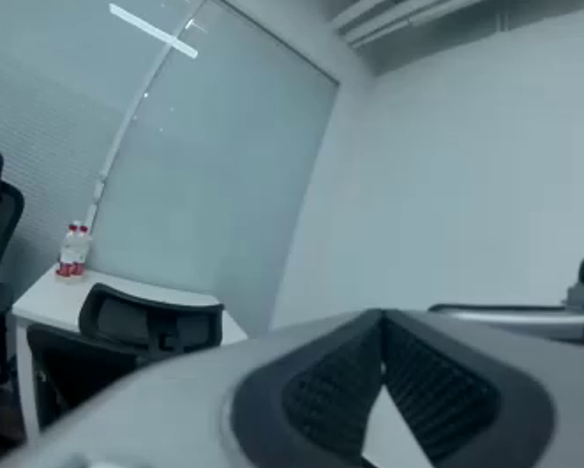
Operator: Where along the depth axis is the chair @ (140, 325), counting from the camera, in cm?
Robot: About 56.2 cm
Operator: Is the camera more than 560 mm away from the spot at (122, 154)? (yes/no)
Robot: Yes
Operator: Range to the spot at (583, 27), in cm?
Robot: About 53.0 cm
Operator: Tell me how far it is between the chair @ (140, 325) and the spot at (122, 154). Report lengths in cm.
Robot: About 103.4 cm
